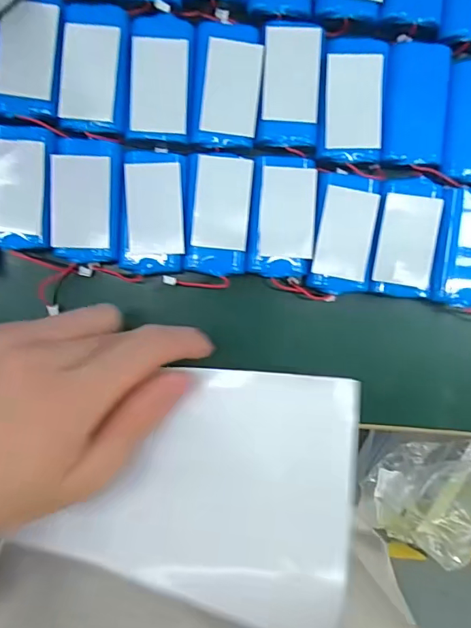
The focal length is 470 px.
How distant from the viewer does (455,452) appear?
74.7 cm

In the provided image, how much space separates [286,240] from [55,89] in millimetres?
152

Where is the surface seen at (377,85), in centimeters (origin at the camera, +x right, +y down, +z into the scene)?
(7.9, -12.8, 26.3)

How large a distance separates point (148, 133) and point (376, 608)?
1.093ft

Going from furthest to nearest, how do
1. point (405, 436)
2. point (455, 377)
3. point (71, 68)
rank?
point (405, 436) → point (455, 377) → point (71, 68)

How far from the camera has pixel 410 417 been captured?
30.4cm

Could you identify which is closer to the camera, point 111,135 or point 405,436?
point 111,135

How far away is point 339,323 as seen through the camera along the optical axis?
12.11 inches

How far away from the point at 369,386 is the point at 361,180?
0.131 meters

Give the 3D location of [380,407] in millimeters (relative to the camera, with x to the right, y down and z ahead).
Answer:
(95, 61, 309)

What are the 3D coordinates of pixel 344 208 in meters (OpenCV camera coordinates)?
(0.062, -0.060, 0.269)

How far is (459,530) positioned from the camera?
0.897 metres

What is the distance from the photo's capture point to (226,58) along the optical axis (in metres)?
0.260

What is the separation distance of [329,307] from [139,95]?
17.0 cm

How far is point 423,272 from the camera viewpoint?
0.271 meters

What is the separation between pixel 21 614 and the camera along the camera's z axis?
29.3 cm

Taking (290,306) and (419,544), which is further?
(419,544)

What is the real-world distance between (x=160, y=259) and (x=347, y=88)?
14.2 centimetres

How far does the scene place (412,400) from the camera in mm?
303

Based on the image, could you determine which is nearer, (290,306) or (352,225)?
(352,225)

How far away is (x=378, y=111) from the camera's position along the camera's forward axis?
26.4 centimetres

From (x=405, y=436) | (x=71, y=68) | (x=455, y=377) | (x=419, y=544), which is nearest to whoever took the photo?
(x=71, y=68)

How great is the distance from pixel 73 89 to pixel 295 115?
4.87 inches
